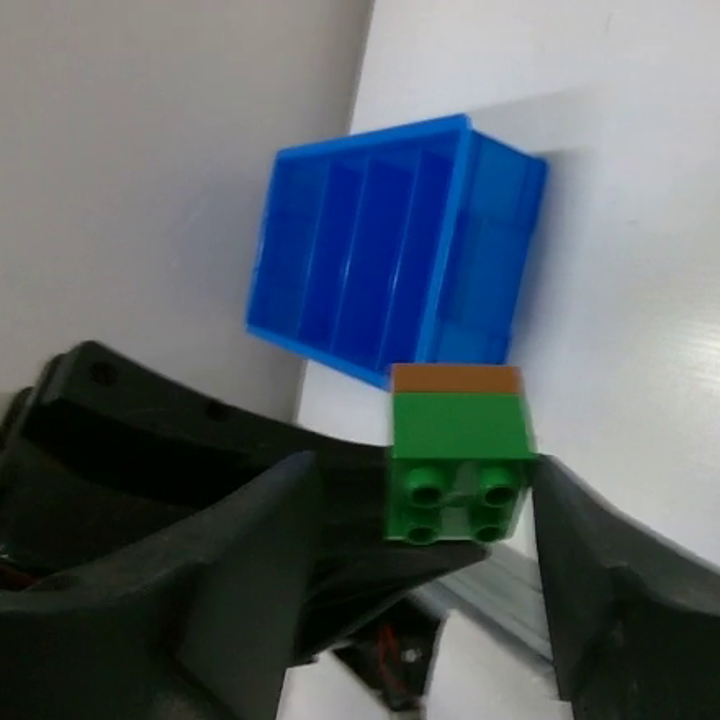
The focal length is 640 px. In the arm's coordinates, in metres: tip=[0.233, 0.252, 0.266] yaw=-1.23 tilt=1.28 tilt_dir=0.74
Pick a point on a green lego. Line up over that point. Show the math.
Green lego: pixel (460, 450)
Spot straight below the gripper: (422, 470)
Error right in the image ≈ 0.013 m
Error up in the image ≈ 0.004 m
Image right, in the arm's axes = (cos(yaw), sin(yaw)) = (cos(-1.23), sin(-1.23)) = (0.334, -0.942)
Image up, in the arm's axes = (-sin(yaw), cos(yaw)) = (0.942, 0.334)
Move = error right · image right + error up · image up = 0.013 · (0.334, -0.942) + 0.004 · (0.942, 0.334) = (0.008, -0.011) m
Goal = tip + move = (0.233, 0.252) + (0.008, -0.011) = (0.241, 0.241) m
Length of the move = √(0.008² + (-0.011)²) = 0.014 m
Lined up before the move (within 0.02 m)? 0.014 < 0.02, so yes
